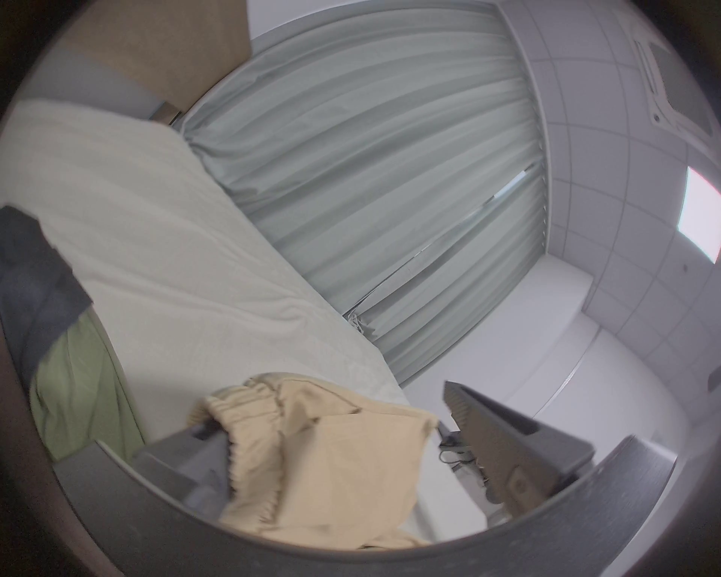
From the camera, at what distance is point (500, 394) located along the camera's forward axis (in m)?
1.619

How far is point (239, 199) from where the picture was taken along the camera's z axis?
76.5cm

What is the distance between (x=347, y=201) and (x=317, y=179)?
0.188 metres

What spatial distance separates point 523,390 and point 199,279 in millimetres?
2850

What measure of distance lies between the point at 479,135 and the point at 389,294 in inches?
51.86

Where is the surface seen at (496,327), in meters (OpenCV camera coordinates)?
(1.578, 0.443, 1.953)

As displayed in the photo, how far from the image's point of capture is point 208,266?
330mm

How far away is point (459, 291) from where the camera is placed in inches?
66.17

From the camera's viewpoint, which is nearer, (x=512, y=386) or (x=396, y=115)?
(x=396, y=115)

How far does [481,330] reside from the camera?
2.018 meters

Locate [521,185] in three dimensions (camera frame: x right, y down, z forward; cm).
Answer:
(151.3, -96.6, 135.4)

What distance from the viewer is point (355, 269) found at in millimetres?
1197

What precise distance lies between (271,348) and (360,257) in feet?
2.869

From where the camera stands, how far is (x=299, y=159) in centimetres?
76.9

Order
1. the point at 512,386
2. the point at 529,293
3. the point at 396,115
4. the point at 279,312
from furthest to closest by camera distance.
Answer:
the point at 529,293 → the point at 512,386 → the point at 396,115 → the point at 279,312

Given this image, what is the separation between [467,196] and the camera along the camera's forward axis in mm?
1211

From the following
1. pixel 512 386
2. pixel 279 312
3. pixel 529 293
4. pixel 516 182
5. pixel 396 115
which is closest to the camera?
pixel 279 312

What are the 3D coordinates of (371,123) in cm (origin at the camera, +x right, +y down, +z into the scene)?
(5.8, -81.6, 78.5)

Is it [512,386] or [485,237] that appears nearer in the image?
[485,237]

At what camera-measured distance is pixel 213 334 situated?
24.7cm

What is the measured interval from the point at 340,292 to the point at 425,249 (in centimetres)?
65.3

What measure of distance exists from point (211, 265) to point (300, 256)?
2.306ft

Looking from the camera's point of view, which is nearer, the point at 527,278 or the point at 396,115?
the point at 396,115
